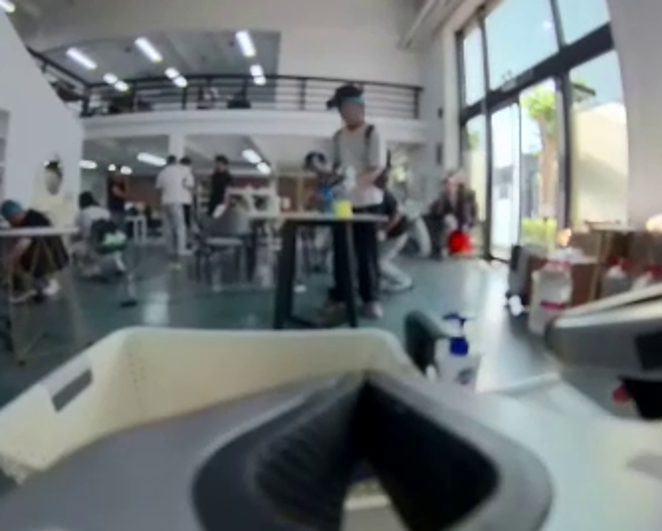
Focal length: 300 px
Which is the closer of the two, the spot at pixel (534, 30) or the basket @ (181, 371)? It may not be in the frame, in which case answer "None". the basket @ (181, 371)
